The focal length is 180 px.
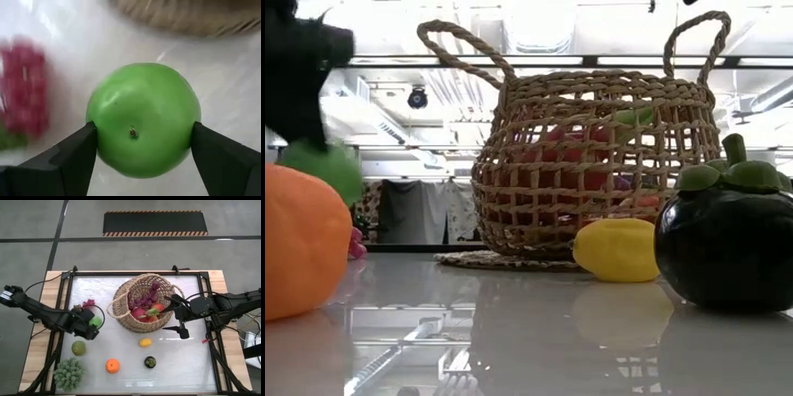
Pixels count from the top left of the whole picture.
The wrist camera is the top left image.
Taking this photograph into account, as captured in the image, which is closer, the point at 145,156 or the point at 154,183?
the point at 145,156

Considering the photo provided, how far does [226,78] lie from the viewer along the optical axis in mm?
230

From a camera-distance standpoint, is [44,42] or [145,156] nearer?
[145,156]

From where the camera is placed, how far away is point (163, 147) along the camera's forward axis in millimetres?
94

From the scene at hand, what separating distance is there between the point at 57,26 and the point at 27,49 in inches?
2.50

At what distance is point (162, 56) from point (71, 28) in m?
0.13

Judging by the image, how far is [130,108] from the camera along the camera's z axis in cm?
9.4

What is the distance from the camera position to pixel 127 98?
0.09 m

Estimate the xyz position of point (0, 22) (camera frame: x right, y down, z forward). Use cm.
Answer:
(-18.0, -10.5, 23.9)

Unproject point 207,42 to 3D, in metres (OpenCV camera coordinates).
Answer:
(0.104, -0.074, 0.237)

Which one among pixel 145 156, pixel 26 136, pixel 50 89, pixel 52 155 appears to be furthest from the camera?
pixel 50 89

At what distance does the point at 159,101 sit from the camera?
0.09 meters

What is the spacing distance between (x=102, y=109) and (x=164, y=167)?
0.05m

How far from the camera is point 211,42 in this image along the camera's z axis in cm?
23.7

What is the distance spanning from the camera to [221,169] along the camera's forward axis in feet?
0.25

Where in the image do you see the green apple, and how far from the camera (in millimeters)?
(142, 120), 93 millimeters

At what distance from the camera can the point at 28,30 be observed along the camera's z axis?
0.24 m

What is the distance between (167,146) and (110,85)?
4.6 centimetres
